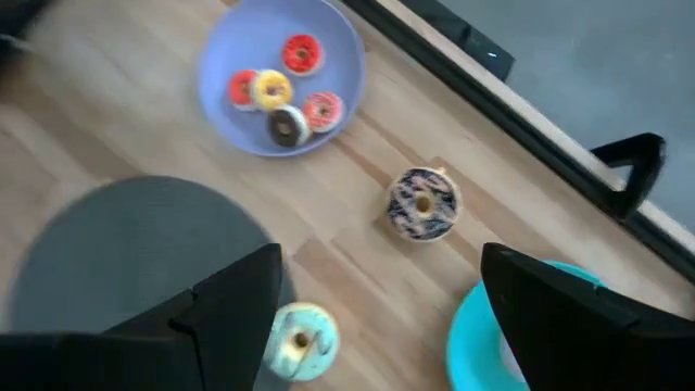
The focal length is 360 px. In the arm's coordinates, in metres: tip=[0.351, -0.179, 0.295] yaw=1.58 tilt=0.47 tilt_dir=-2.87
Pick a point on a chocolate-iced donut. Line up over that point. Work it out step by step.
Chocolate-iced donut: pixel (288, 126)
Spot straight below the gripper: (397, 238)
Offset right in the picture ≈ -0.118 m
Offset up in the picture ≈ 0.123 m
Picture right, in the arm's axes = (cos(yaw), sin(yaw)) = (cos(1.58), sin(1.58)) = (-0.009, 1.000)
Picture up, in the arm's axes = (-sin(yaw), cos(yaw)) = (-1.000, -0.009)
Move = offset right * picture right + offset up * picture up = -0.118 * (-0.009, 1.000) + 0.123 * (-1.000, -0.009) = (-0.122, -0.119) m
New position = tip + move = (0.351, -0.179) + (-0.122, -0.119) = (0.229, -0.298) m
Distance to move = sqrt((-0.122)^2 + (-0.119)^2) = 0.170 m
Lined up before moving (within 0.02 m)? 0.170 >= 0.02, so no
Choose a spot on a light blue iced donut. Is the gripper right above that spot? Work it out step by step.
Light blue iced donut: pixel (305, 338)
Spot straight below the gripper: (397, 238)
Offset right in the picture ≈ -0.100 m
Offset up in the picture ≈ -0.109 m
Picture right, in the arm's axes = (cos(yaw), sin(yaw)) = (cos(1.58), sin(1.58)) = (-0.009, 1.000)
Picture up, in the arm's axes = (-sin(yaw), cos(yaw)) = (-1.000, -0.009)
Move = offset right * picture right + offset up * picture up = -0.100 * (-0.009, 1.000) + (-0.109) * (-1.000, -0.009) = (0.110, -0.099) m
New position = tip + move = (0.351, -0.179) + (0.110, -0.099) = (0.461, -0.278) m
Distance to move = sqrt(0.110^2 + (-0.099)^2) = 0.148 m
Lined up (within 0.02 m)? 0.148 >= 0.02, so no
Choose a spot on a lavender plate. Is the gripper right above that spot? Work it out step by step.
Lavender plate: pixel (262, 22)
Spot straight below the gripper: (397, 238)
Offset right in the picture ≈ -0.160 m
Offset up in the picture ≈ 0.258 m
Picture right, in the arm's axes = (cos(yaw), sin(yaw)) = (cos(1.58), sin(1.58)) = (-0.009, 1.000)
Picture up, in the arm's axes = (-sin(yaw), cos(yaw)) = (-1.000, -0.009)
Move = offset right * picture right + offset up * picture up = -0.160 * (-0.009, 1.000) + 0.258 * (-1.000, -0.009) = (-0.257, -0.162) m
New position = tip + move = (0.351, -0.179) + (-0.257, -0.162) = (0.094, -0.341) m
Distance to move = sqrt((-0.257)^2 + (-0.162)^2) = 0.304 m
Lined up (within 0.02 m)? 0.304 >= 0.02, so no
